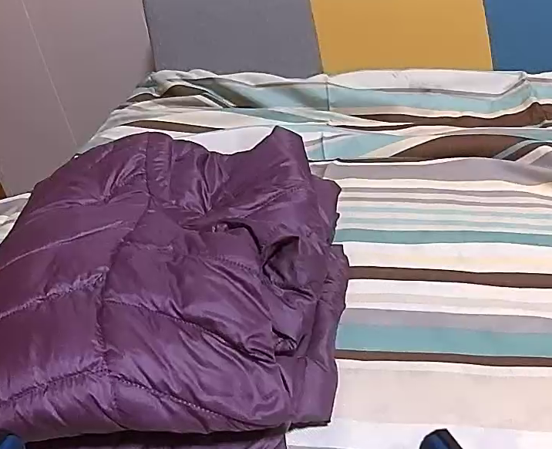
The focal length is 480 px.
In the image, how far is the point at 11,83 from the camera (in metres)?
1.470

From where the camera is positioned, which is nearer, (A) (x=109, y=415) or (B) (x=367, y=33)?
(A) (x=109, y=415)

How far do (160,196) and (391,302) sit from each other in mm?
182

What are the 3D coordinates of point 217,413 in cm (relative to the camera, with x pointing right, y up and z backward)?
(-2.5, -8.2, -19.4)

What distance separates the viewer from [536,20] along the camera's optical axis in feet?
2.901

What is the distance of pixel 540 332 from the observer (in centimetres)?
27.7

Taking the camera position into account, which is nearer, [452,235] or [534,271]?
[534,271]

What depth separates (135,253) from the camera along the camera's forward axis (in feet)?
0.836

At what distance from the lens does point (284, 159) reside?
32.0cm

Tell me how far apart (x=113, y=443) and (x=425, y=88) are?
0.906 m

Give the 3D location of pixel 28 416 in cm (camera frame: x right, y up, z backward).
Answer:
(-11.9, -9.0, -19.3)

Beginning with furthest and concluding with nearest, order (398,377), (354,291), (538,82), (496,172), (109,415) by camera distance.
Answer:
(538,82)
(496,172)
(354,291)
(398,377)
(109,415)

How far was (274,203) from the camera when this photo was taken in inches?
11.23

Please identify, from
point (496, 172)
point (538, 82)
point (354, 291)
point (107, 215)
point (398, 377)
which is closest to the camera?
point (398, 377)

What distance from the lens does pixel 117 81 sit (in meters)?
1.424

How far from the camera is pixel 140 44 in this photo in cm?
135.0

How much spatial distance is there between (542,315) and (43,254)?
33.5 centimetres

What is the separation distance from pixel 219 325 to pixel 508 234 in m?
0.278

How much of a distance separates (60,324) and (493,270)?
0.991 feet

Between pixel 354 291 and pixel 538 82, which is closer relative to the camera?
pixel 354 291

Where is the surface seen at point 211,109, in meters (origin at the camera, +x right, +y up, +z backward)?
(-0.120, 0.224, -0.900)

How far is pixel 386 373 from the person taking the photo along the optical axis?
271 mm

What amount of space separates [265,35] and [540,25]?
624mm
